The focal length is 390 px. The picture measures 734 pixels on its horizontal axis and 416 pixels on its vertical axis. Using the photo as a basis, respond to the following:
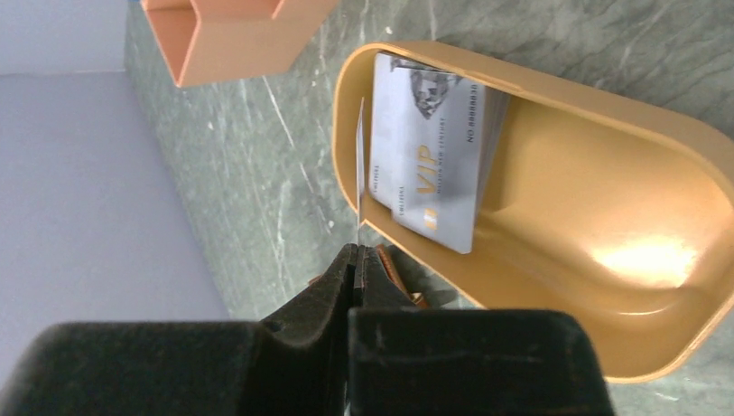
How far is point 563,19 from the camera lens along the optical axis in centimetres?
15.8

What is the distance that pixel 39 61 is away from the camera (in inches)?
27.30

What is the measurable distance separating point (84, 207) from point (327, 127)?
0.629 m

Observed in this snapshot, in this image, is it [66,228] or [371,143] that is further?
[66,228]

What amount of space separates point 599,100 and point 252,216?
435 mm

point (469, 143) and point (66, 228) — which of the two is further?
point (66, 228)

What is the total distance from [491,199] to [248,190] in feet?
1.130

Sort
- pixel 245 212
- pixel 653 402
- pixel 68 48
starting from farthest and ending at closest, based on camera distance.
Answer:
pixel 68 48, pixel 245 212, pixel 653 402

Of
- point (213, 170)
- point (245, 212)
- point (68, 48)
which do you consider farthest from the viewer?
point (68, 48)

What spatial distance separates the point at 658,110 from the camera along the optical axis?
0.131 m

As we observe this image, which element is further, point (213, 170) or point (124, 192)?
point (124, 192)

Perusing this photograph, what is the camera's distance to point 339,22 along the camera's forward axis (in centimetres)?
26.2

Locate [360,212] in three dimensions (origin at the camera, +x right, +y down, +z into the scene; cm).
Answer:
(-0.3, 0.3, 21.5)

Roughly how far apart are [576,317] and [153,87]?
71.6 centimetres

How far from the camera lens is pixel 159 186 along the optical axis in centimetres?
78.4

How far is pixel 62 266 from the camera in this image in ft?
2.215

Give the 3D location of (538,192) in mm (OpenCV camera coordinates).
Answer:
(83, -8, 188)

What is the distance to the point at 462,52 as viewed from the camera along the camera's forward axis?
17.9 centimetres

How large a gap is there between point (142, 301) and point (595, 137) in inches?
30.78

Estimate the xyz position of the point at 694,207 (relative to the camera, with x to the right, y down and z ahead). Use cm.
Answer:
(12.1, 0.0, 14.0)

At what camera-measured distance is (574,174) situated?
17.2 centimetres

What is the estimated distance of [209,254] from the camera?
2.393ft

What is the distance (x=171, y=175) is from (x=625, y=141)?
2.558ft
